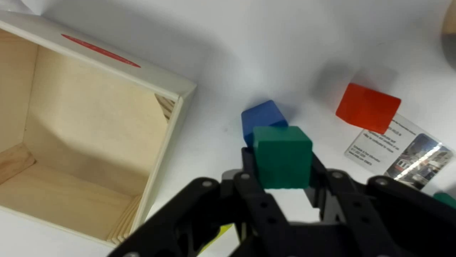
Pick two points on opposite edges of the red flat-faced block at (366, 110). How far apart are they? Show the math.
Physical size: about 2.9 cm
Edge pixels: (361, 127), (374, 90)
Apparent size = sqrt((374 - 361)^2 + (127 - 90)^2) = 39 px
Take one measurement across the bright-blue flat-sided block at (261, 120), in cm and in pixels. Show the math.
Physical size: about 3.1 cm
Edge pixels: (242, 132), (279, 110)
Apparent size = sqrt((279 - 242)^2 + (132 - 110)^2) = 43 px
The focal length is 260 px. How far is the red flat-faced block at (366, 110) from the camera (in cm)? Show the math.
Depth = focal length * physical size / apparent size = 260 * 2.9 / 39 = 19.3 cm
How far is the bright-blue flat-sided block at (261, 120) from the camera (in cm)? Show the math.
Depth = focal length * physical size / apparent size = 260 * 3.1 / 43 = 18.7 cm
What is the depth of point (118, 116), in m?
0.23
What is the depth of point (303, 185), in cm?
14.4
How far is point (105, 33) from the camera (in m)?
0.21
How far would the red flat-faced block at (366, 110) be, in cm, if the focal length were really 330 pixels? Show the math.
Depth = focal length * physical size / apparent size = 330 * 2.9 / 39 = 24.5 cm
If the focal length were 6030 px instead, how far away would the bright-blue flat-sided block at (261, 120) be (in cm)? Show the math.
Depth = focal length * physical size / apparent size = 6030 * 3.1 / 43 = 434.7 cm
